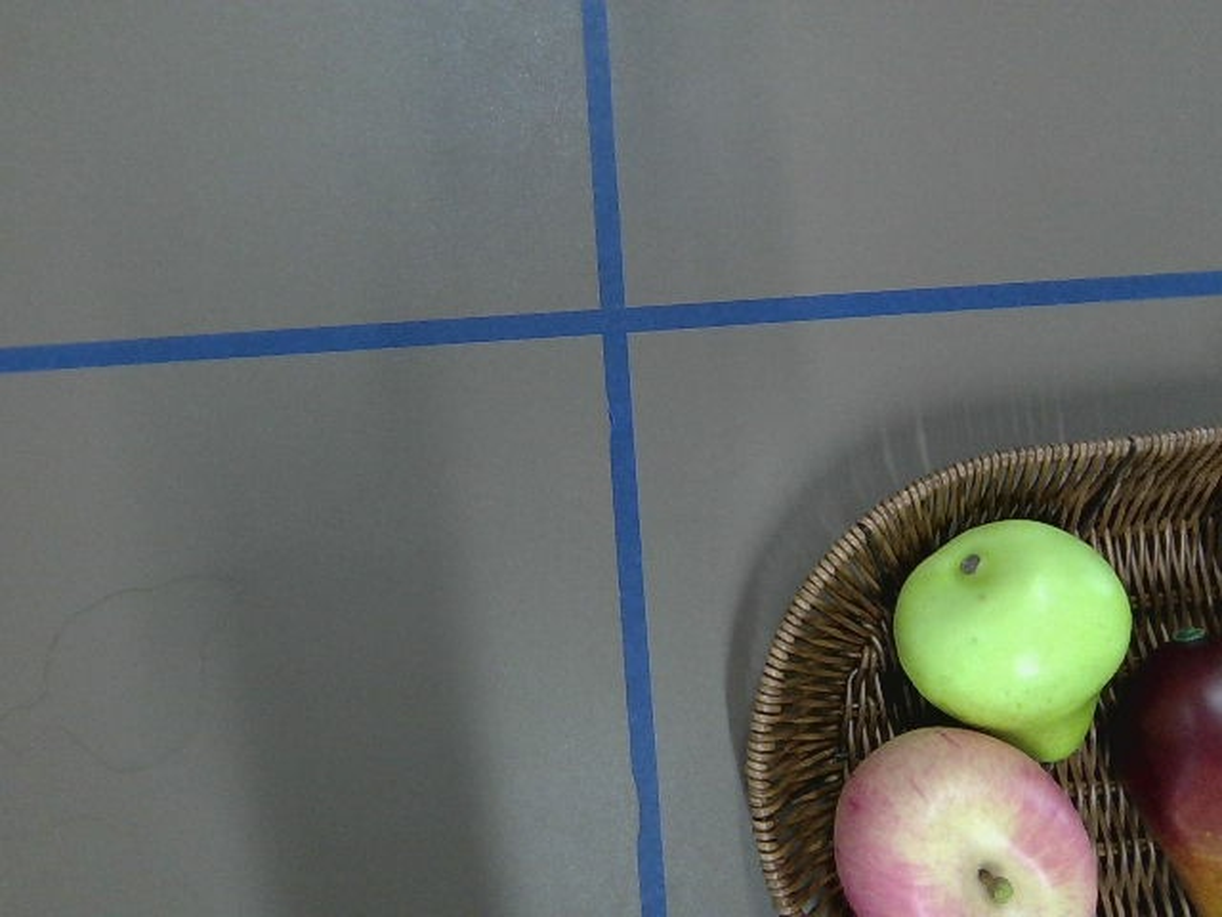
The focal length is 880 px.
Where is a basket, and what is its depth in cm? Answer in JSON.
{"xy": [793, 747], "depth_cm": 32.4}
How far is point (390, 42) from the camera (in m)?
0.353
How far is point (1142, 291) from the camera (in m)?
0.363
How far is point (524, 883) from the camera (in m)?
0.346
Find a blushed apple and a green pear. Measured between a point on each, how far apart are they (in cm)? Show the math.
Blushed apple: at (965, 831), depth ≈ 27.4 cm
Green pear: at (1012, 633), depth ≈ 28.7 cm
Gap in the image plane ≈ 6.3 cm
Depth gap = 28.7 − 27.4 = 1.3 cm
Total distance = √(gap in the image plane² + depth gap²) = √(6.3² + 1.3²) = 6.4 cm
